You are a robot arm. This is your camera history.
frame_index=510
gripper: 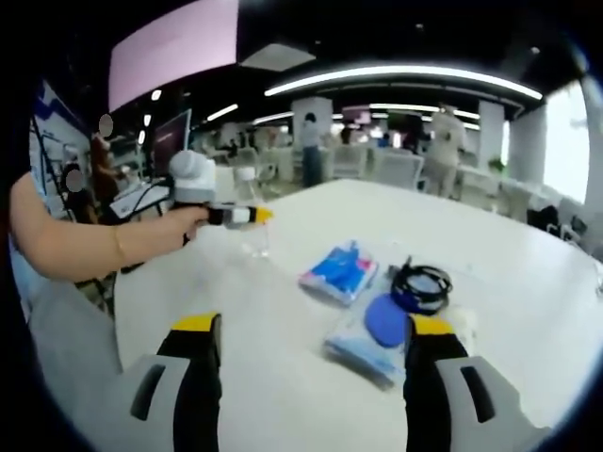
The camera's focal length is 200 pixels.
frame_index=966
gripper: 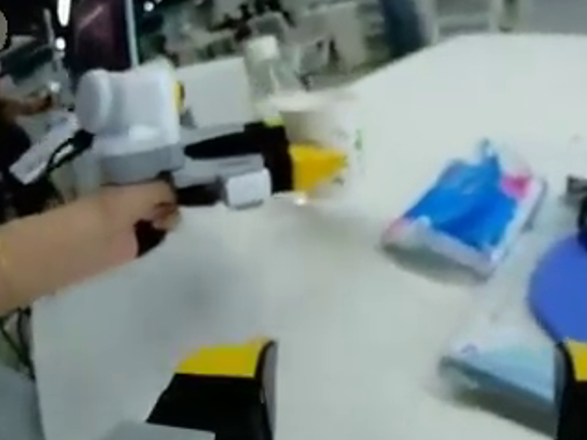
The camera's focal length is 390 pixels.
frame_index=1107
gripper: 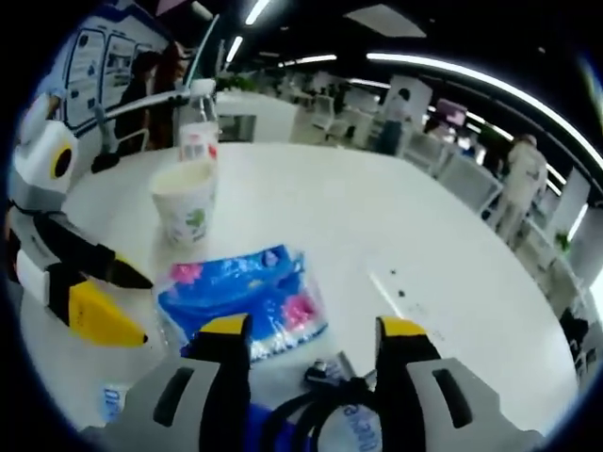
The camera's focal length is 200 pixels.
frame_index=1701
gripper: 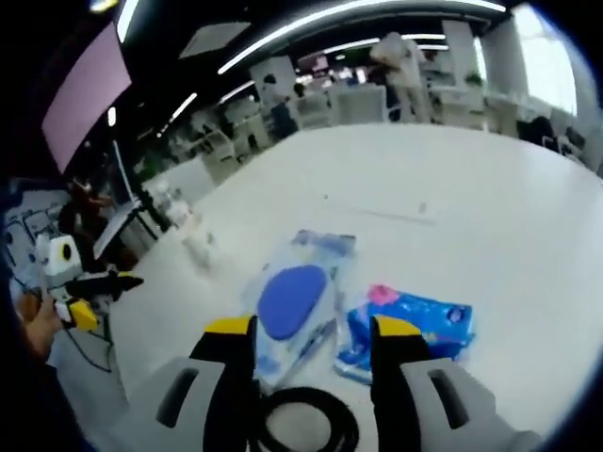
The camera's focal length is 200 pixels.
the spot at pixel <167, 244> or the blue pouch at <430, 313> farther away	The spot at pixel <167, 244>
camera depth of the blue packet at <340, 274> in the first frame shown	333 millimeters
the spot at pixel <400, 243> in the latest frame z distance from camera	266 millimeters
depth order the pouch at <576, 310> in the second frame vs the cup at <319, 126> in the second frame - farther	The cup
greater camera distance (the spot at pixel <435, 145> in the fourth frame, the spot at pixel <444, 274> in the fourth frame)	The spot at pixel <435, 145> in the fourth frame
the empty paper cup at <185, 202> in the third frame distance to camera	154 millimeters
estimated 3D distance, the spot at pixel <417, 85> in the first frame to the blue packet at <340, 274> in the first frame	5446 millimeters
